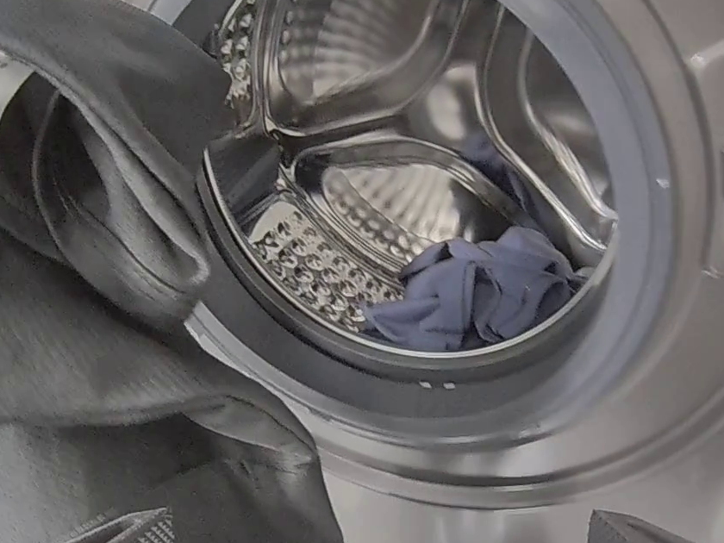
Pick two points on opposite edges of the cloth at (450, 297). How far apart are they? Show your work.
True size ≈ 18.3 cm
Edge pixels: (366, 319), (571, 268)
Size in pixels = √((571 − 366)² + (319 − 268)²) = 211 px
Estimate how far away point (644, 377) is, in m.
0.206
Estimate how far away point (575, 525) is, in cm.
28.8
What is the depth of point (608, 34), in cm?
13.3
